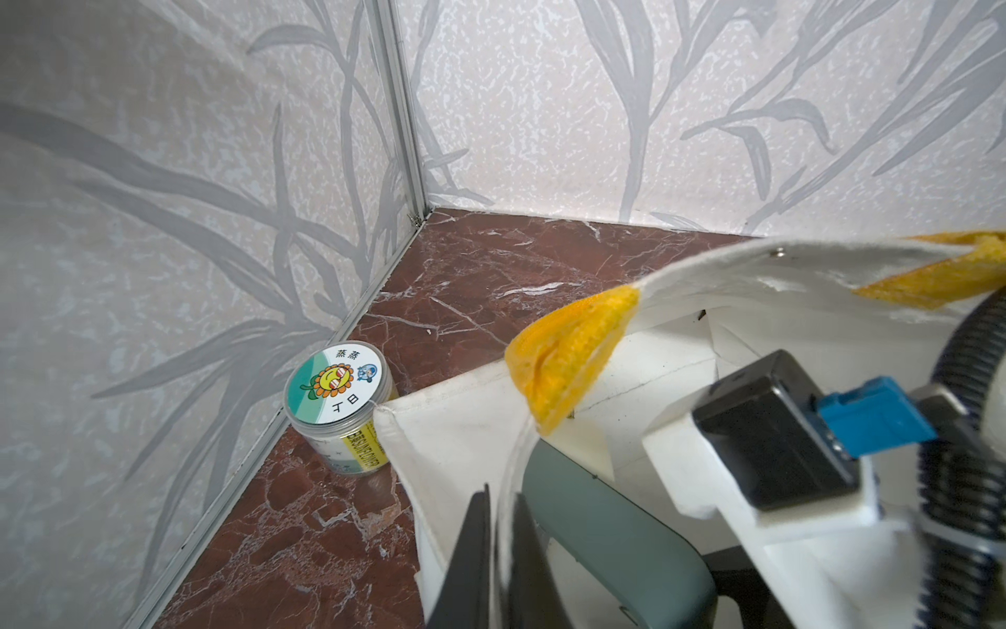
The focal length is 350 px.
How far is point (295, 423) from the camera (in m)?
0.269
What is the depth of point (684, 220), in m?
0.616
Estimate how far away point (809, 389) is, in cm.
9.0
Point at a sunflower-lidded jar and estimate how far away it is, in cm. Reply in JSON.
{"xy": [337, 387], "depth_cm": 28.6}
